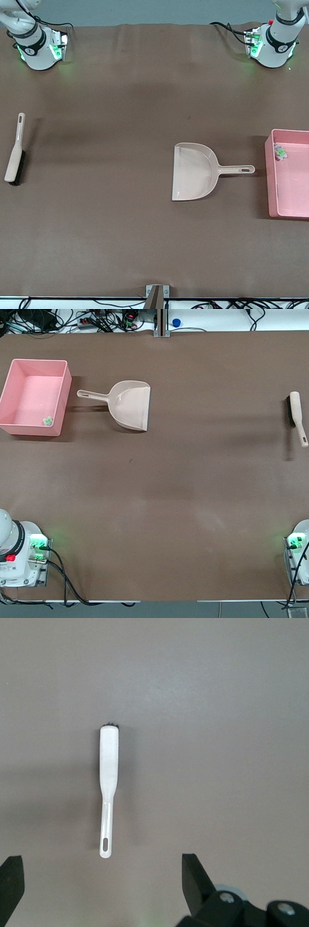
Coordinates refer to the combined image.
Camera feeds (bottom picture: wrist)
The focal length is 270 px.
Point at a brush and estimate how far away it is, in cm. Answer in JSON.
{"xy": [109, 774], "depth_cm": 58.7}
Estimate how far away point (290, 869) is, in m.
0.662
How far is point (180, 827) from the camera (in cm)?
64.8
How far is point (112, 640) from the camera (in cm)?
57.9
